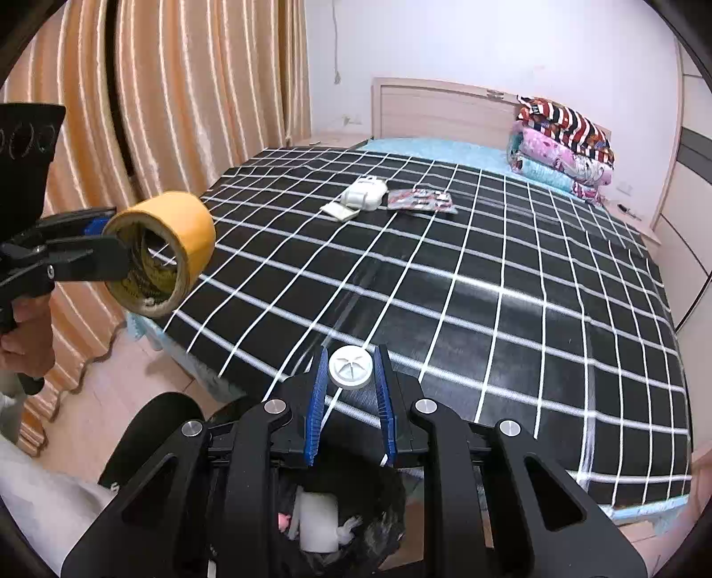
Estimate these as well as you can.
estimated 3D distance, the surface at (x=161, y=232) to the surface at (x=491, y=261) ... 28.7 centimetres
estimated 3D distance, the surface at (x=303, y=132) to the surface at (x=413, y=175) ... 192.0 centimetres
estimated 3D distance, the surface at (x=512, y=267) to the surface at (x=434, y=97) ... 187.0 centimetres
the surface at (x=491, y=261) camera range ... 26.7 centimetres
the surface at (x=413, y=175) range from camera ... 43.7 centimetres
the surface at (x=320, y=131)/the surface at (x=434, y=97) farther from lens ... the surface at (x=320, y=131)
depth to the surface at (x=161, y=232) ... 7.8 centimetres
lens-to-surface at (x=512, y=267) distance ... 25.8 centimetres
